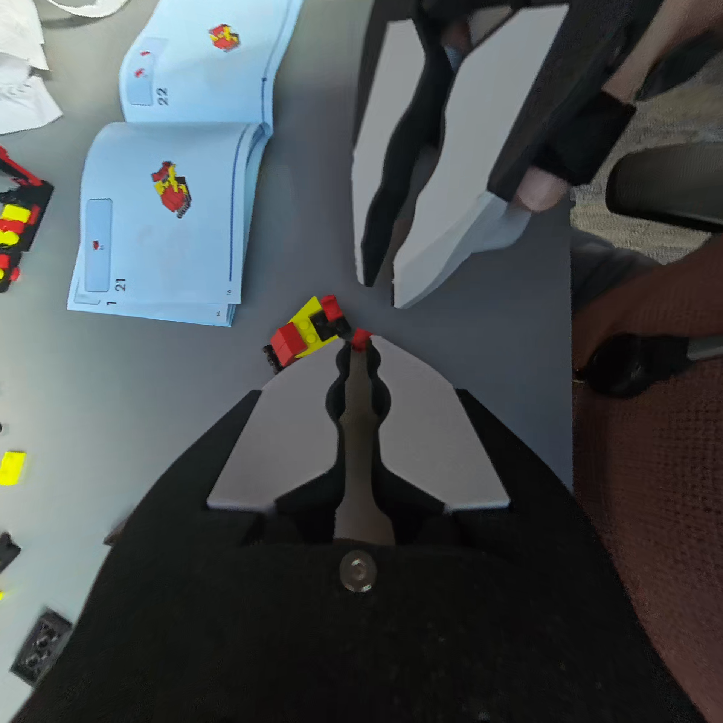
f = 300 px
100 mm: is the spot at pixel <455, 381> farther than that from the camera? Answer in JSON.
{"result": true}
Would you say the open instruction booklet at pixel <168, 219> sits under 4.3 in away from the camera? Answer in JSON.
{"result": false}
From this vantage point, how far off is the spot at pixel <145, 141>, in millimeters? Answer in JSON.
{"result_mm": 182}
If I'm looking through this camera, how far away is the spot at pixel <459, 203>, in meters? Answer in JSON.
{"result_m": 0.099}
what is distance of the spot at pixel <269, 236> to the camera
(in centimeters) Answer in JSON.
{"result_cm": 18.4}
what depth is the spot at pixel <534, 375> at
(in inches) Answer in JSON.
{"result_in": 6.2}
